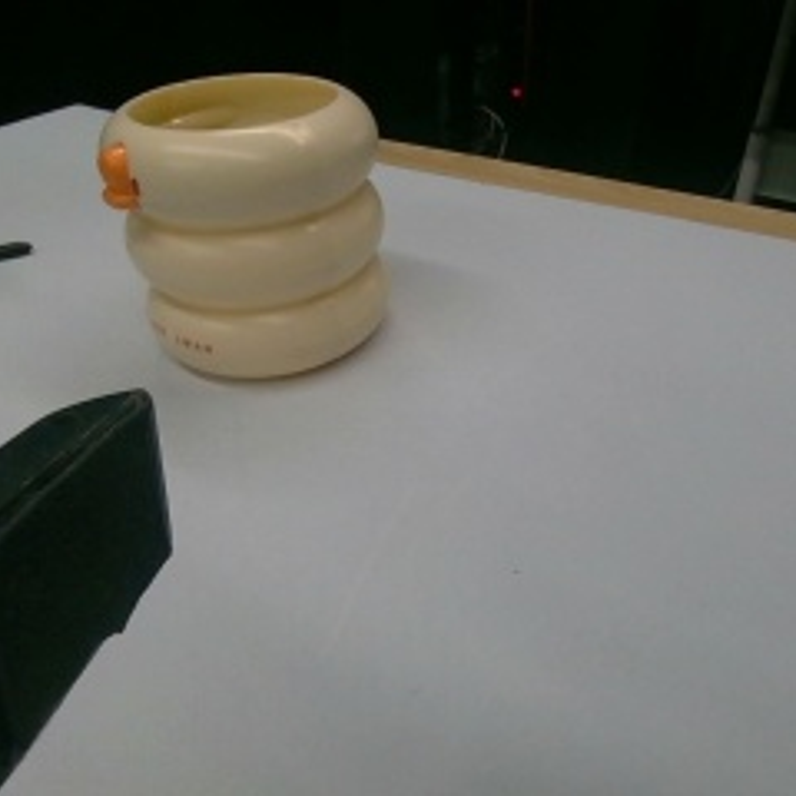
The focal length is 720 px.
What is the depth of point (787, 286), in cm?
34.6
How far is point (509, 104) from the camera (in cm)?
178.4
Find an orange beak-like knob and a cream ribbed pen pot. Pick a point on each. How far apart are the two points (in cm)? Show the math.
Orange beak-like knob: at (114, 164), depth ~ 24.0 cm
Cream ribbed pen pot: at (237, 154), depth ~ 23.3 cm
Offset in the image plane ~ 4.3 cm
Depth offset = 24.0 - 23.3 = 0.7 cm
Total distance = sqrt(offset in the image plane**2 + depth offset**2) = sqrt(4.3**2 + 0.7**2) = 4.4 cm
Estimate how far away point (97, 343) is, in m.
0.317
